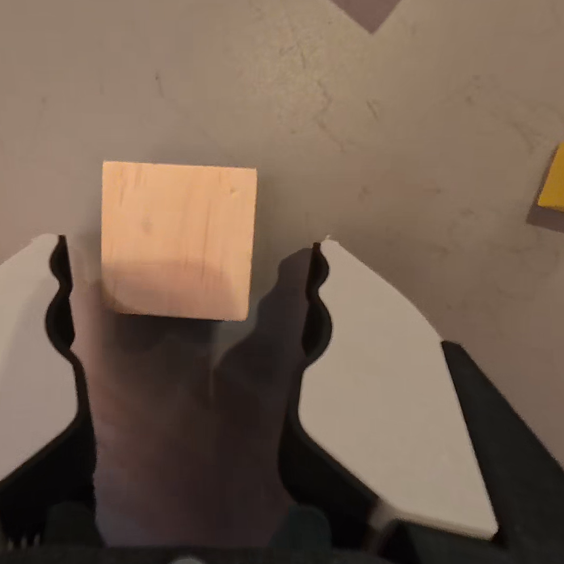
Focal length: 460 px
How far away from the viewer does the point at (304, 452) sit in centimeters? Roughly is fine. It's 7 centimeters away.
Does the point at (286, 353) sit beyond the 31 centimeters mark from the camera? no
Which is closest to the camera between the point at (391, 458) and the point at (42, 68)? The point at (391, 458) sits closer.
